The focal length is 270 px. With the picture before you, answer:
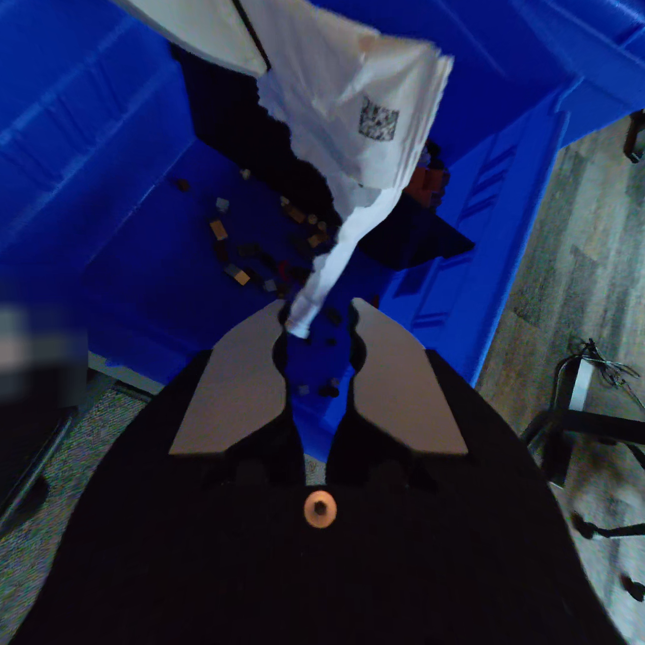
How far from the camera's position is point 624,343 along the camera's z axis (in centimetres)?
136.8

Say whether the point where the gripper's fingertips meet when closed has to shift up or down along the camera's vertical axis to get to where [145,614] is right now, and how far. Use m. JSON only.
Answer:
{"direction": "down", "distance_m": 0.052}

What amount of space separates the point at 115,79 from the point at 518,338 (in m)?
1.424

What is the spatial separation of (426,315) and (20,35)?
210 mm

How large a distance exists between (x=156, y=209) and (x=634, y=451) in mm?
1792

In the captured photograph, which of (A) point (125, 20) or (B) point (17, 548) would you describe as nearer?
(A) point (125, 20)

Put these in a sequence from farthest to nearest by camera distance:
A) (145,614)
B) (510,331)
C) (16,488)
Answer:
(510,331), (16,488), (145,614)

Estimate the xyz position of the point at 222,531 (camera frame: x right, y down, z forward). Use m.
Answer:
(-0.017, 0.036, 0.046)

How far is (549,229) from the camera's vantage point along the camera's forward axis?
4.259 feet

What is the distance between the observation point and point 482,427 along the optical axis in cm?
6.8

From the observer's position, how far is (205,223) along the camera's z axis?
0.192 meters

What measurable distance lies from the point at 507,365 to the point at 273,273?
1258 mm

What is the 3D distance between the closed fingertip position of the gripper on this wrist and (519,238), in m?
0.117

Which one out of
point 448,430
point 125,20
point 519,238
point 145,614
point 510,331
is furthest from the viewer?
point 510,331

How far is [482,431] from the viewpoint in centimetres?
6.7

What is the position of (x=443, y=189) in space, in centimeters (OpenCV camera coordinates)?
(10.6, -11.6, 23.7)

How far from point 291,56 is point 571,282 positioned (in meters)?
1.723

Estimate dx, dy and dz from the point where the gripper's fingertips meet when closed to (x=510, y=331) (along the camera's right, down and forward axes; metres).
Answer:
(0.807, 0.050, 1.018)

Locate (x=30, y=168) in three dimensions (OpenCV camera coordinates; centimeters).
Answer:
(-12.1, -6.4, 11.3)

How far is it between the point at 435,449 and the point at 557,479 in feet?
4.990

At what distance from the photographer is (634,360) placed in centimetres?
137.4

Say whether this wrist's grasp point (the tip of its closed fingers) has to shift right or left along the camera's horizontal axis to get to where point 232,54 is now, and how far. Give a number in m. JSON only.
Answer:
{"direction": "left", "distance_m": 0.026}

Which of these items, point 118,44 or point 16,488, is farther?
point 16,488

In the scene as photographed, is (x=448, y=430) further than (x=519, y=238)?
No

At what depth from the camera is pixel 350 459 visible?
149 millimetres

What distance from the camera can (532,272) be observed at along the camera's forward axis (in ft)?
4.058

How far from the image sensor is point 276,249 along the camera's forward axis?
207mm
